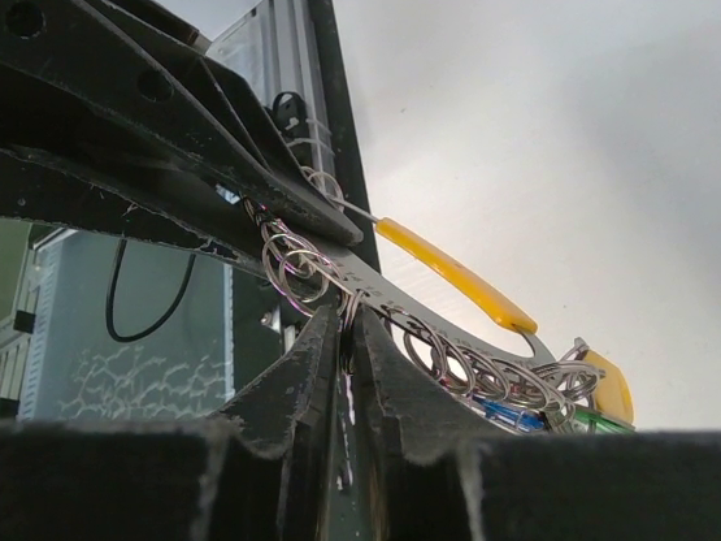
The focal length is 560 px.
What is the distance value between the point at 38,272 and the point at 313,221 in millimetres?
777

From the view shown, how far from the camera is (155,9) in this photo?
0.175 m

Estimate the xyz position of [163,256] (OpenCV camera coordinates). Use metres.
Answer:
(-0.221, -0.015, 0.618)

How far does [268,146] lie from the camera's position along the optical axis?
0.194 meters

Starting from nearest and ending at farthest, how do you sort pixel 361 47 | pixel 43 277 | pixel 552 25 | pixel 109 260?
pixel 552 25, pixel 361 47, pixel 109 260, pixel 43 277

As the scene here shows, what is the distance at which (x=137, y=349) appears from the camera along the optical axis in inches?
23.00

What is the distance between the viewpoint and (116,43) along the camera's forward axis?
13.2cm

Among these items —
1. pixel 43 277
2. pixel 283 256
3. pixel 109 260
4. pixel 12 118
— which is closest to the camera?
pixel 12 118

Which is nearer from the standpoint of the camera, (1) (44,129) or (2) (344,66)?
(1) (44,129)

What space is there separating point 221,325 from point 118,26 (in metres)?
0.394

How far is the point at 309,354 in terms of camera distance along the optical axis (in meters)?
0.107

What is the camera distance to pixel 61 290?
741 mm

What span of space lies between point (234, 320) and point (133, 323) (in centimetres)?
16.8

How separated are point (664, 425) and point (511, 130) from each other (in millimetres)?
222

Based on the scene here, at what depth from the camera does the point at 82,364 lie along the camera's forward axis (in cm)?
64.0

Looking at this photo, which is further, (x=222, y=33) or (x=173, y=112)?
(x=222, y=33)

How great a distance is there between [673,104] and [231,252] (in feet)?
1.002

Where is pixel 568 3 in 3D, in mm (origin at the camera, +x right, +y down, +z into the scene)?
(157, -203, 418)

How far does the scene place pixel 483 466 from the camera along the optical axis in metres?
0.033

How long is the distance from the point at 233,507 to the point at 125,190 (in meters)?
0.135

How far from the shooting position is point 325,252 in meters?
0.173

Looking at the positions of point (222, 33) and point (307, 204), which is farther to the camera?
point (222, 33)

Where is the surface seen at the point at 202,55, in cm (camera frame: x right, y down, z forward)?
(-5.2, -7.0, 17.8)
